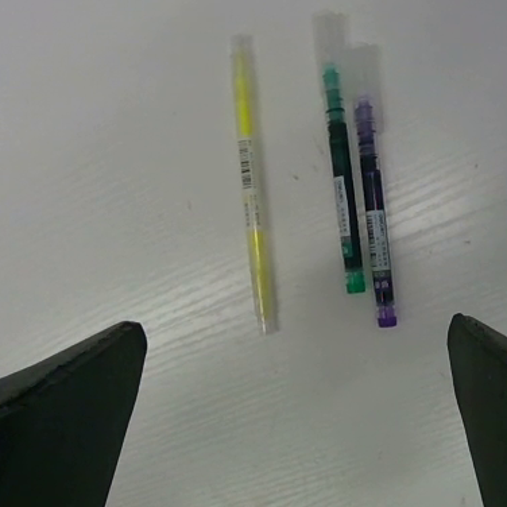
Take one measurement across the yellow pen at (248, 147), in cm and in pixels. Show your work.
Physical span ≈ 15.4 cm
Edges: (239, 35), (265, 333)
Span in the image = sqrt((265 - 239)^2 + (333 - 35)^2) = 299 px
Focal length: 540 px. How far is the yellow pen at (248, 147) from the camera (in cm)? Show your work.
Distance = focal length * physical span / span in the image = 540 * 15.4 / 299 = 27.8 cm
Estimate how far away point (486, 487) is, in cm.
12.1
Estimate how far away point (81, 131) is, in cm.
28.4
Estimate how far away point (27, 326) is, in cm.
28.7
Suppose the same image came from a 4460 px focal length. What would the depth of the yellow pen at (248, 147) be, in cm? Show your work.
Distance = focal length * physical span / span in the image = 4460 * 15.4 / 299 = 229.7 cm
